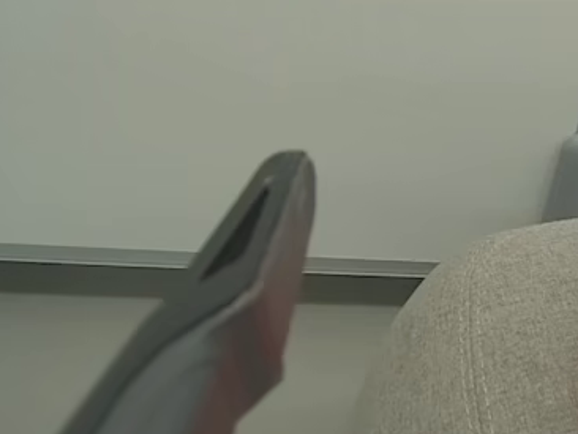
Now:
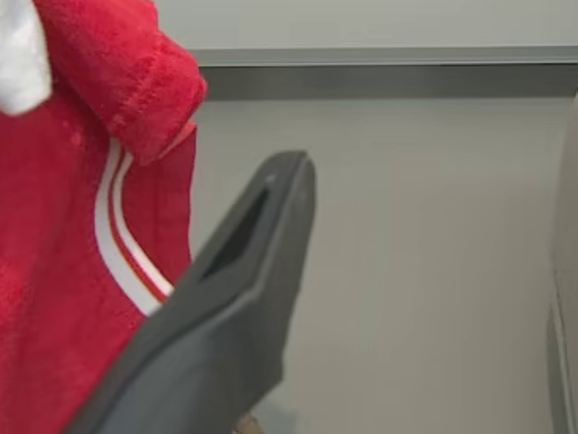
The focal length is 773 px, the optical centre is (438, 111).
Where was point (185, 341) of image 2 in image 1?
on the gripper
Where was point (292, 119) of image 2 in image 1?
[82, 321]
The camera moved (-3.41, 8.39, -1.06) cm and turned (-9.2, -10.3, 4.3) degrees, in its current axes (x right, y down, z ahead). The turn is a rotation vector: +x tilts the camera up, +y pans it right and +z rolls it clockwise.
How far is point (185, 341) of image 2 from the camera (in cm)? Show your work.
Match in image 1: it moves with the camera, so can't triangulate
Depth ≈ 7.7 cm
